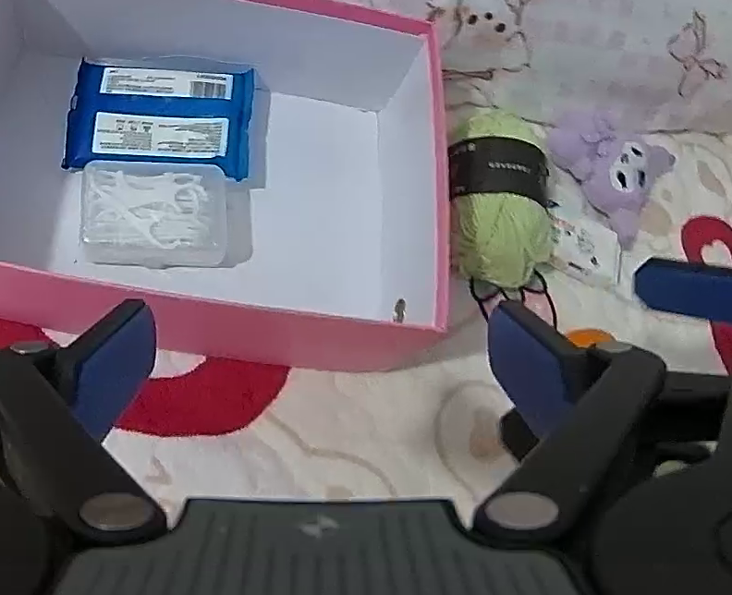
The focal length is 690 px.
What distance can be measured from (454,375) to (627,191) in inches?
8.01

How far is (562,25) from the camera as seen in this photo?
0.483 meters

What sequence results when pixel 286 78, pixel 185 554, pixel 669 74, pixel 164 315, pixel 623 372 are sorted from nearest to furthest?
pixel 185 554, pixel 623 372, pixel 164 315, pixel 286 78, pixel 669 74

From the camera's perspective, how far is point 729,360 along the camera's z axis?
0.523 m

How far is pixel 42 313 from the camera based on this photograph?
34.9cm

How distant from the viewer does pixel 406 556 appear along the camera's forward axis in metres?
0.063

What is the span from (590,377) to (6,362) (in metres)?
0.091

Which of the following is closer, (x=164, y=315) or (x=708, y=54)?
(x=164, y=315)

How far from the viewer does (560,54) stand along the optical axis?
0.498 m

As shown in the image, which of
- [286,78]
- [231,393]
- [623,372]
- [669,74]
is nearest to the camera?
[623,372]

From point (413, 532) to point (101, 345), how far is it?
0.077 metres

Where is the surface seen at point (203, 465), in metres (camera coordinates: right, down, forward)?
(-0.091, 0.099, 0.387)

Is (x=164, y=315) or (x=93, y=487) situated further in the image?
(x=164, y=315)

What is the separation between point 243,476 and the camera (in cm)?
39.3

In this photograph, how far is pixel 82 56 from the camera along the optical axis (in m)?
0.427

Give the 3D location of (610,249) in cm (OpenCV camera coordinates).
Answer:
(18.8, -3.1, 51.0)

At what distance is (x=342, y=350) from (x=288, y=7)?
210 mm

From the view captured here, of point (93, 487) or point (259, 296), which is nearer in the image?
point (93, 487)

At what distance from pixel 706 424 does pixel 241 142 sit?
0.394 metres

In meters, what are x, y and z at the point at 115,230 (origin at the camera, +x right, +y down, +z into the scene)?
(-0.148, -0.037, 0.392)

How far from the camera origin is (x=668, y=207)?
563 millimetres

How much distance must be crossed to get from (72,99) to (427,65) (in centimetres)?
23.6

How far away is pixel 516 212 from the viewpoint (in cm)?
43.5
